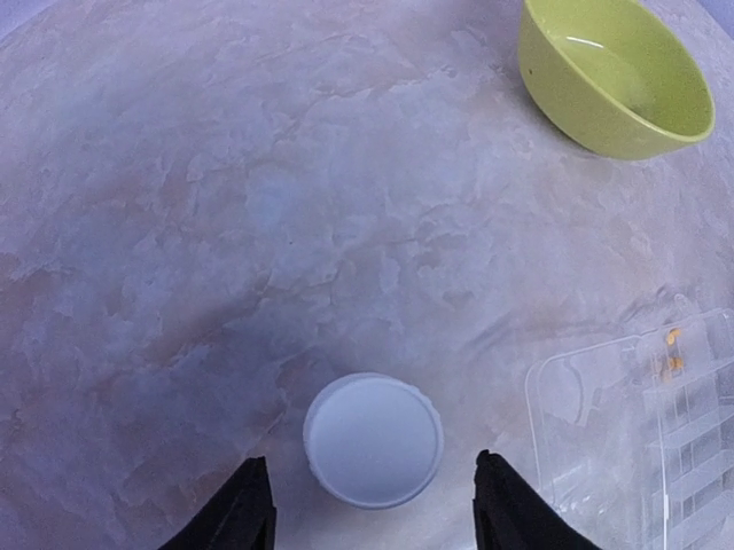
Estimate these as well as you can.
Would the gripper have to move left or right to meet the lime-green bowl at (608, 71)? For the lime-green bowl, it's right.
Please report the up or down distance, in the wrist camera image, between the gripper's pointing line and the lime-green bowl. (Unit: centimeters) Approximately 11.1 cm up.
What is the projected distance from the fingertips to the lime-green bowl along the approach direction in centimeters? 15.2 cm ahead.
